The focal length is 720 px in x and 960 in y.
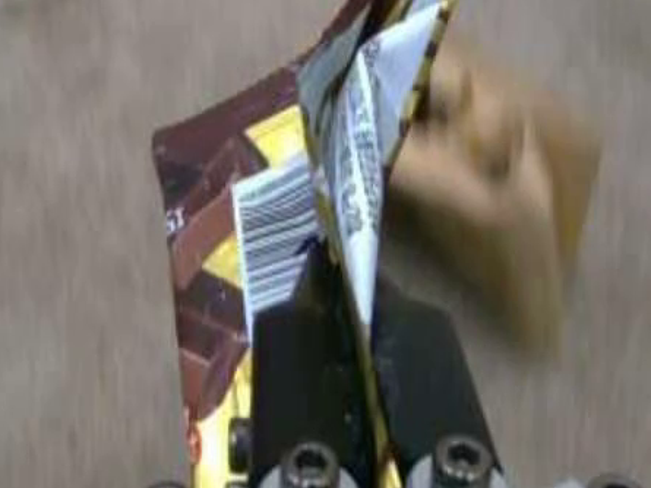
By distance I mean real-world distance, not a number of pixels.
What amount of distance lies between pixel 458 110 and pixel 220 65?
18.3 centimetres

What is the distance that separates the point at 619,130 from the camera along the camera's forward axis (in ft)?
1.41

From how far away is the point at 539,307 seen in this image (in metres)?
0.30

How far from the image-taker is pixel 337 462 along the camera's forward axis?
0.10m

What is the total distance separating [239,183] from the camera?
16.0 centimetres

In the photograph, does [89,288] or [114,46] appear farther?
[114,46]

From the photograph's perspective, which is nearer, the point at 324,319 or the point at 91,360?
the point at 324,319

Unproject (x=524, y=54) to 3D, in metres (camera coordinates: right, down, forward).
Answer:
(0.129, -0.092, 0.478)

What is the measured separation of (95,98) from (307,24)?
149 millimetres

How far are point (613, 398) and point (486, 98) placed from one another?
110 mm

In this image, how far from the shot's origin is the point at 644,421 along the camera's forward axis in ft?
0.98

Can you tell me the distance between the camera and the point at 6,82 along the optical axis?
1.361 feet

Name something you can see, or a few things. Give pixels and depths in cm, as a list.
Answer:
- yellow-black wrapper (331, 202): 12.7 cm

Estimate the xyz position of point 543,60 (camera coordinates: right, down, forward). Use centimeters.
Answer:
(14.0, -8.9, 47.4)

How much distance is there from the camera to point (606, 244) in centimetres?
36.7

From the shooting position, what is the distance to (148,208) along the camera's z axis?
1.168 ft

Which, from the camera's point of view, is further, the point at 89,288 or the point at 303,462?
the point at 89,288

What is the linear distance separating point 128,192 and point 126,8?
6.15 inches
